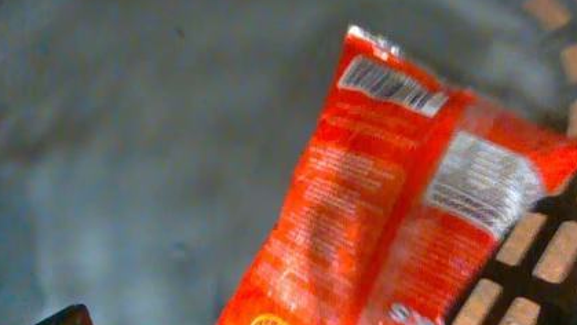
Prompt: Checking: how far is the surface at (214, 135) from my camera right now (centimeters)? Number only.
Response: 19.8

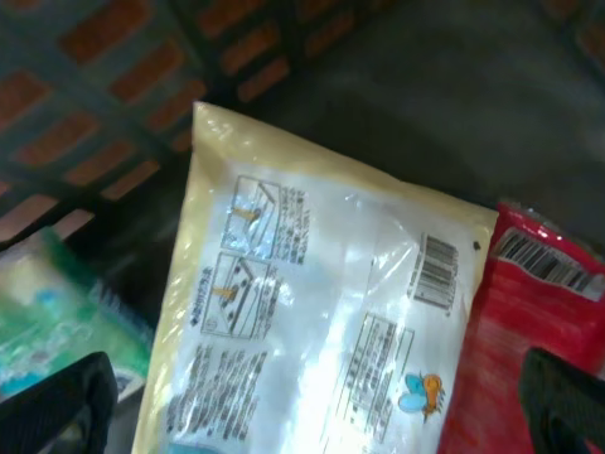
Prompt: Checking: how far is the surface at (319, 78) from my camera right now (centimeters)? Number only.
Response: 19.7

